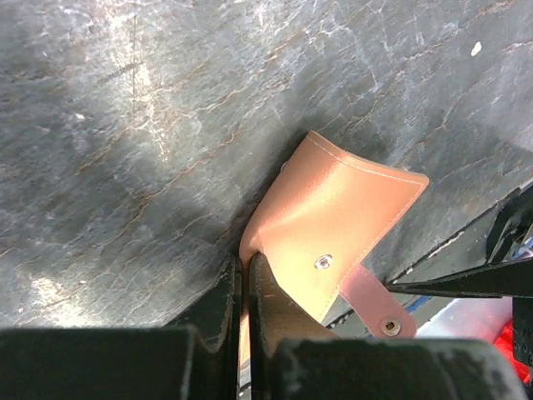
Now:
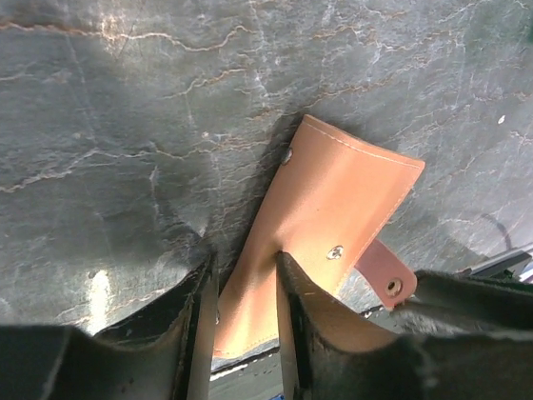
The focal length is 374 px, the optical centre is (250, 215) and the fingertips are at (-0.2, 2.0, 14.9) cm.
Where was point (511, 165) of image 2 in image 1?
[527, 76]
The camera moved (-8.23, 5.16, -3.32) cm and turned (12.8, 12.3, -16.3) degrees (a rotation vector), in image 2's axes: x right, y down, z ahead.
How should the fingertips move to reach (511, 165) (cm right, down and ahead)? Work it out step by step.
Same point in image 1: (527, 76)
Lens distortion: small
Without the rotation = (527, 76) rotated by (-12.8, -12.3, 16.3) degrees = (424, 234)
Disparity in x = 424 - 511 = -87 px
Pixels from centre = 424 - 250 = 174 px
Depth = (focal length × move right - pixels from centre × move ahead) / disparity = (374 × (-8.23) - 174 × (-3.32)) / (-87) = (-3078.02 - (-577.68)) / (-87) = -2500.34 / (-87) = 28.7 cm
Right of the camera ≈ 20.3 cm
Down from the camera ≈ -3.9 cm
Offset = (right, down, depth) - fingertips = (20.3, -3.9, 28.7) - (-0.2, 2.0, 14.9) = (20.5, -5.9, 13.8) cm
Between the fingers? no
